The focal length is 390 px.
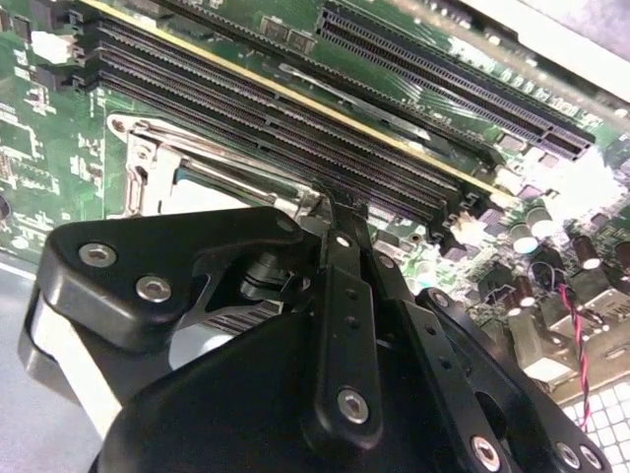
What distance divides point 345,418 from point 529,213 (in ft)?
0.396

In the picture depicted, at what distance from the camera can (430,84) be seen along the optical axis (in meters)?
0.112

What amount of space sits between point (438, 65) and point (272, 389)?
95 millimetres

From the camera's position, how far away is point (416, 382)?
0.080 metres

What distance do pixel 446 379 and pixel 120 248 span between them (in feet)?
0.224

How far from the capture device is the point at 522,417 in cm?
8.7

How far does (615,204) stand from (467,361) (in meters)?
0.088

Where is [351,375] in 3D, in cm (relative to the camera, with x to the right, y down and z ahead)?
(0.7, 2.4, 6.8)

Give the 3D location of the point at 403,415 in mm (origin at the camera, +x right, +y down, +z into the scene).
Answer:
(17, 34, 74)

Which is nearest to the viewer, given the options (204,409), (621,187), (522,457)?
(204,409)

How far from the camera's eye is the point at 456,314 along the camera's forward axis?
4.45 inches

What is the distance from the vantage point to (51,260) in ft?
0.216

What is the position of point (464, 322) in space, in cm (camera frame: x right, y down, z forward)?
(4.3, 2.5, 11.1)

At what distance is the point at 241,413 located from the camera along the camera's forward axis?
0.198 feet

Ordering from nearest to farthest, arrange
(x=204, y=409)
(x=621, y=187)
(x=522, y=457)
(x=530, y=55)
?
1. (x=204, y=409)
2. (x=522, y=457)
3. (x=530, y=55)
4. (x=621, y=187)

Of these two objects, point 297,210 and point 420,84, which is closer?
point 420,84

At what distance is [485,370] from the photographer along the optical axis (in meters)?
0.099

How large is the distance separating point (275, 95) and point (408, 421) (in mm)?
104

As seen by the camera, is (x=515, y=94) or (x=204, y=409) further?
(x=515, y=94)

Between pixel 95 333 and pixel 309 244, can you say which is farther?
pixel 309 244

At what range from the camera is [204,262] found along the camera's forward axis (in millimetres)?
86

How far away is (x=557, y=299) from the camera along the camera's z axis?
6.53 inches

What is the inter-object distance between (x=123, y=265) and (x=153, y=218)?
1.8 centimetres
